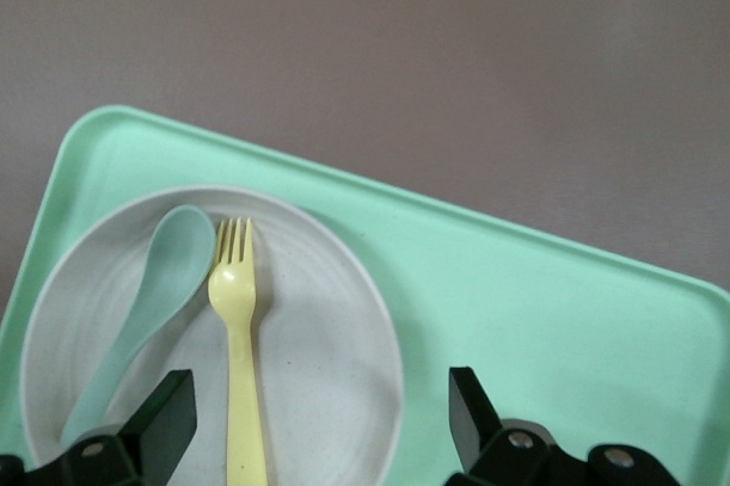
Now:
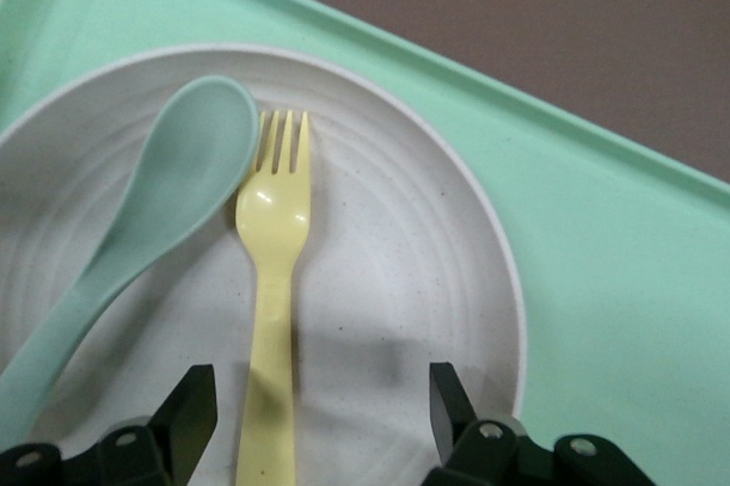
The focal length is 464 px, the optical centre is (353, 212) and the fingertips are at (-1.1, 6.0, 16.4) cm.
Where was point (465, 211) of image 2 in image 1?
[356, 276]
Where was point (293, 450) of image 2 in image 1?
[262, 449]
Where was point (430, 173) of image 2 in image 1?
[332, 251]
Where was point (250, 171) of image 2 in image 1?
[214, 263]
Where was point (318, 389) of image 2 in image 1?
[277, 406]
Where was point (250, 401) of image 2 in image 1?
[230, 417]
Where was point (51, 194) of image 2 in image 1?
[96, 288]
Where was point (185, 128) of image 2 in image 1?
[171, 239]
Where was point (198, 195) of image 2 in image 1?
[185, 281]
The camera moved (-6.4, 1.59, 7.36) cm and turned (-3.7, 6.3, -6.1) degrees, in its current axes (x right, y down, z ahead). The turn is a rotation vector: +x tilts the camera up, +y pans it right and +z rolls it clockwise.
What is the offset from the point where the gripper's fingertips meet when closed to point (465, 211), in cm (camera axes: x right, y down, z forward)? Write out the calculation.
Same point in image 1: (356, 276)
Lens distortion: small
Without the rotation = (356, 276) rotated by (3.7, -6.3, 6.1) degrees = (300, 243)
Parallax in x = 300 − 465 = -165 px
Pixels from centre = 300 − 353 = -53 px
Depth = (focal length × move right − pixels from centre × move ahead) ÷ parallax = (464 × (-6.4) − (-53) × 7.36) ÷ (-165) = (-2969.6 − (-390.08)) ÷ (-165) = -2579.52 ÷ (-165) = 15.6 cm
Right of the camera = (x − centre x) × depth ÷ focal length = (465 − 353) × 15.6 ÷ 464 = 3.8 cm
Down from the camera = (y − centre y) × depth ÷ focal length = (211 − 212) × 15.6 ÷ 464 = 0.0 cm
From the fingertips = (right, down, depth) − fingertips = (3.8, 0.0, 15.6) − (-1.1, 6.0, 16.4) = (4.9, -6.0, -0.8) cm
Would the fingertips close on that exact spot? no
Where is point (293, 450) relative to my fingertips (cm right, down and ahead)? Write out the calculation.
Same point in image 1: (262, 449)
Lens distortion: small
Without the rotation = (262, 449) rotated by (3.7, -6.3, 6.1) degrees = (188, 405)
Parallax in x = 188 − 293 = -105 px
Pixels from centre = 188 − 353 = -165 px
Depth = (focal length × move right − pixels from centre × move ahead) ÷ parallax = (464 × (-6.4) − (-165) × 7.36) ÷ (-105) = (-2969.6 − (-1214.4)) ÷ (-105) = -1755.2 ÷ (-105) = 16.7 cm
Right of the camera = (x − centre x) × depth ÷ focal length = (293 − 353) × 16.7 ÷ 464 = -2.2 cm
Down from the camera = (y − centre y) × depth ÷ focal length = (450 − 212) × 16.7 ÷ 464 = 8.6 cm
From the fingertips = (right, down, depth) − fingertips = (-2.2, 8.6, 16.7) − (-1.1, 6.0, 16.4) = (-1.1, 2.6, 0.3) cm
Would the fingertips close on that exact spot? no
